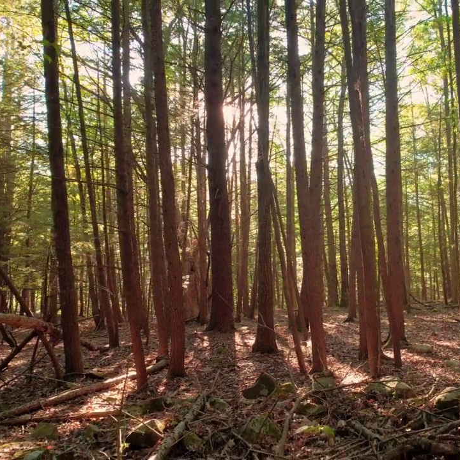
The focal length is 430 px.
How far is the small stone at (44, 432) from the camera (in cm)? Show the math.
Endpoints: (30, 432), (58, 431)
Actual size ≈ 33.4 cm
Size in the image = √((58 − 30)² + (432 − 431)²) = 28 px
Depth = focal length × actual size ÷ size in the image = 430 × 33.4 ÷ 28 = 512.9 cm
